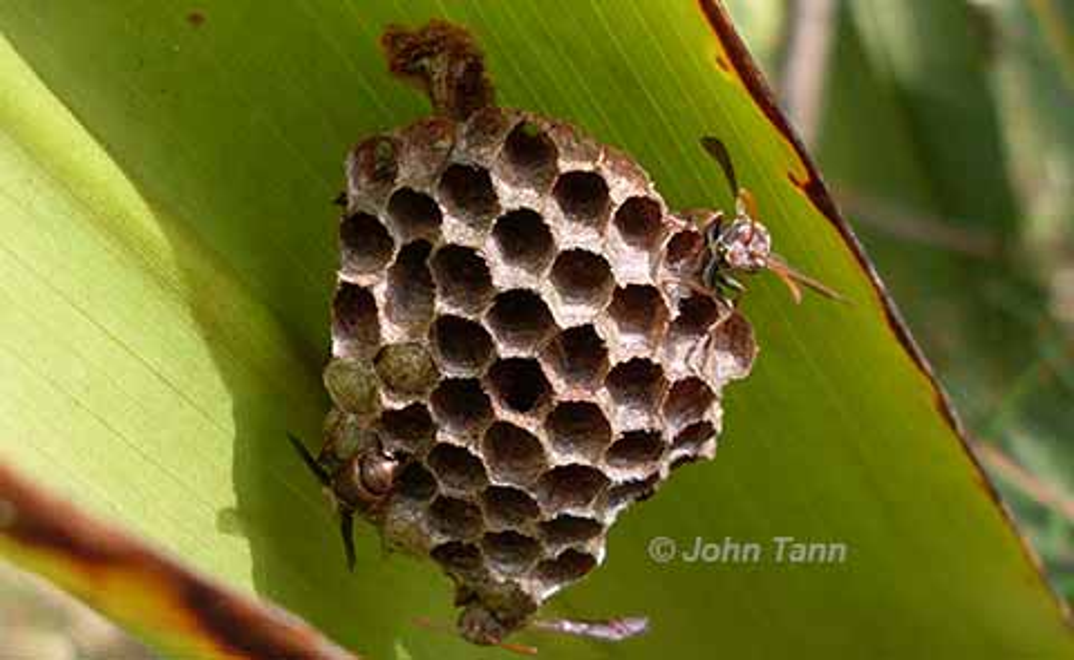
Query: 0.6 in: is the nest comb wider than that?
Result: Yep.
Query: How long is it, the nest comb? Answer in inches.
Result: 2.0
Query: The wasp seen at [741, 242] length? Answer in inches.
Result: 0.7
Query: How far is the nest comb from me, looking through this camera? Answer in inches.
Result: 8.0
